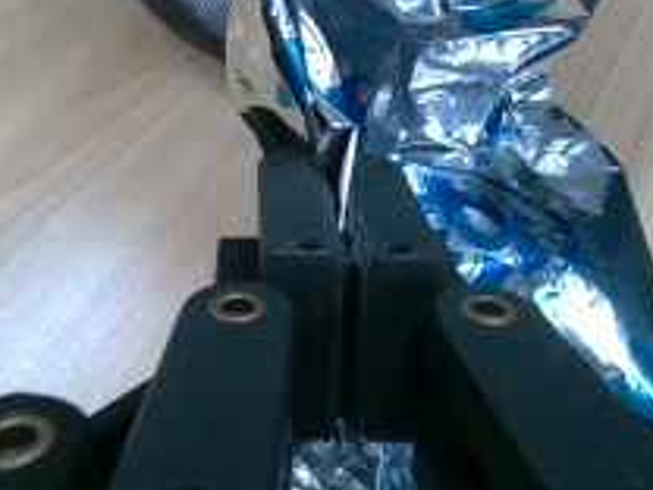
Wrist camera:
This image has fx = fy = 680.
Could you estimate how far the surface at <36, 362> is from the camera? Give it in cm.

About 22.8 centimetres

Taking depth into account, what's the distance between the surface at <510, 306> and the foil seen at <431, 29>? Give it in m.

About 0.070 metres

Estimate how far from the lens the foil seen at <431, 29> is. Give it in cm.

About 13.1 centimetres

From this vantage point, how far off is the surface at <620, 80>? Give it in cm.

About 33.0 centimetres

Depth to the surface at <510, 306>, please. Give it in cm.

About 8.0 centimetres

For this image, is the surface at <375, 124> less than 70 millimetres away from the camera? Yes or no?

No

